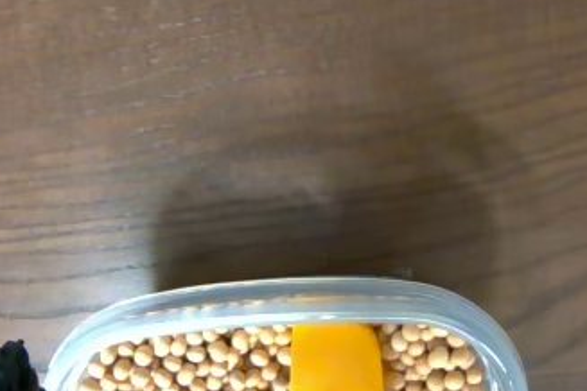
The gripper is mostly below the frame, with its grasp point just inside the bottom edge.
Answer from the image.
<question>Estimate how far from the lens the bright yellow scoop is. In centimeters, please. Round it.</question>
<answer>19 cm</answer>
<question>how far r the fingers from the bowl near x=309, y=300
In centimeters, please. Round it.</question>
<answer>9 cm</answer>
